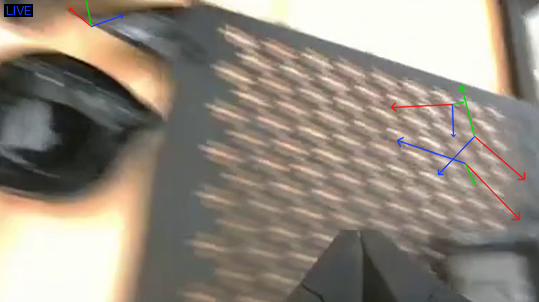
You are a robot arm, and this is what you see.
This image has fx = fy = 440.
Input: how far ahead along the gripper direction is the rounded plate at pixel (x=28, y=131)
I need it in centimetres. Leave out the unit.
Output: 12.7
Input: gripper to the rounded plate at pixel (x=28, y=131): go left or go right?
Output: left
